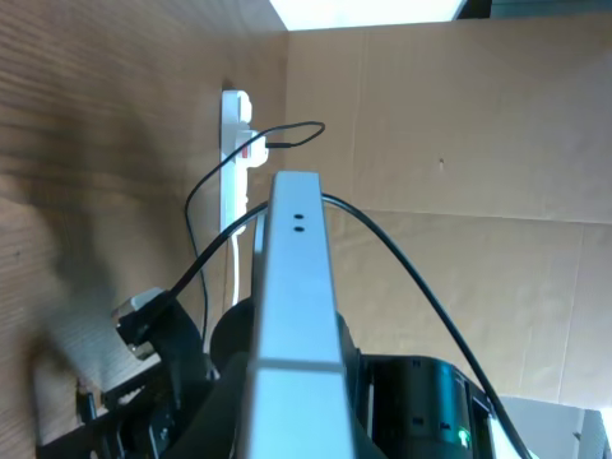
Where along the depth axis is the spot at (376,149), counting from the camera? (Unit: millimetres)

963

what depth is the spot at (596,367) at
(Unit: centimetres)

93.8

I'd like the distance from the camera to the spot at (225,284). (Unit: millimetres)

638

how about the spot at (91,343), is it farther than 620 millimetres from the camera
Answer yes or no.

no

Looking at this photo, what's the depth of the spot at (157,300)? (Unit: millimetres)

278

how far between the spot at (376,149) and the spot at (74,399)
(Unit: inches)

31.6

